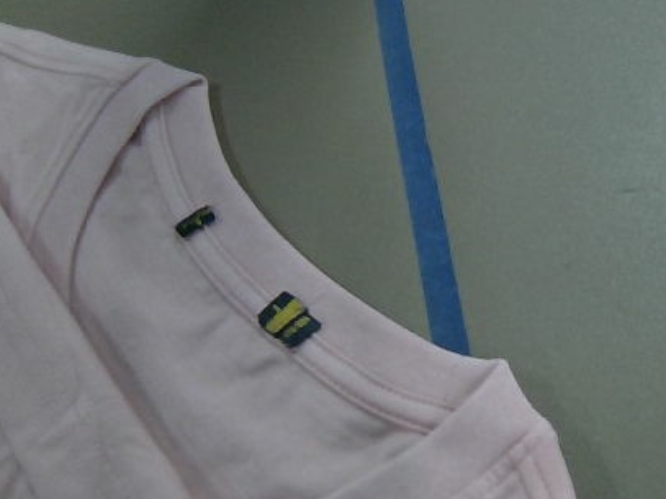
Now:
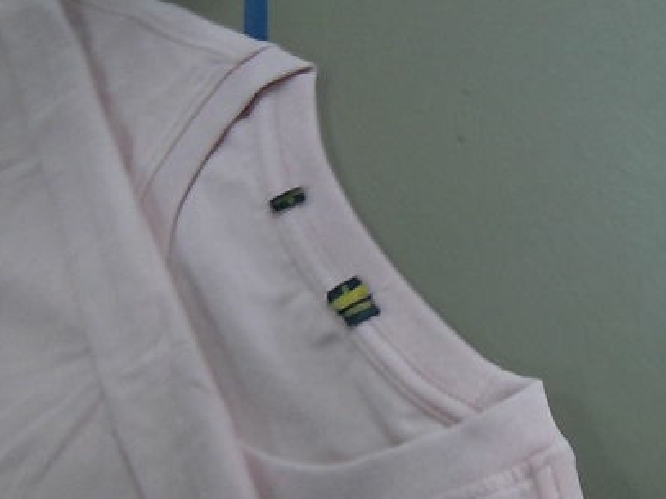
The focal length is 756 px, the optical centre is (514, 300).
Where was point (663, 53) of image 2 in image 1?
out of view
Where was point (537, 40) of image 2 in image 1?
out of view
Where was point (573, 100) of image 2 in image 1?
out of view
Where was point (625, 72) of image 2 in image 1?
out of view
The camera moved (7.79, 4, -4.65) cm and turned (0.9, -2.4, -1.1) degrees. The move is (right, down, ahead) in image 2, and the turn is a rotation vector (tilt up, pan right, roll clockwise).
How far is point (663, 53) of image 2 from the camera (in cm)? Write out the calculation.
Same point in image 1: out of view, so can't triangulate
Depth ≈ 26.5 cm
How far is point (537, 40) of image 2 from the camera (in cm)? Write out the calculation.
Same point in image 1: out of view, so can't triangulate
Depth ≈ 27.7 cm
